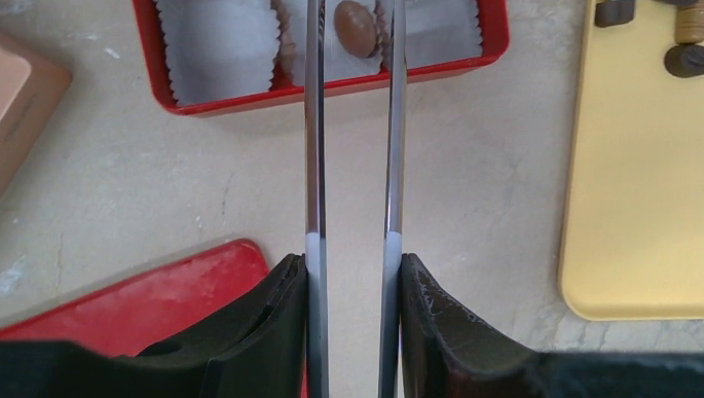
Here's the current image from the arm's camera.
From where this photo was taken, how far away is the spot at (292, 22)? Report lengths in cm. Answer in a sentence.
Seen from the camera, the spot at (292, 22) lies at a depth of 26.9 cm.
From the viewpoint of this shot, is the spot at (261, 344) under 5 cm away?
Nope.
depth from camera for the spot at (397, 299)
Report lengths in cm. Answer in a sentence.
In this image, the depth of the spot at (397, 299) is roughly 13.0 cm.
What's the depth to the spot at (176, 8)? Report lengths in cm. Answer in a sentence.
Measured from the camera, the spot at (176, 8) is 26.9 cm away.
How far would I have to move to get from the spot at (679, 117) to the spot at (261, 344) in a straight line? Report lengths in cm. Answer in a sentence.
Measured in 3D, the distance from the spot at (679, 117) to the spot at (261, 344) is 37.7 cm.
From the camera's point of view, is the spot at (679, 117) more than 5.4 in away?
Yep.
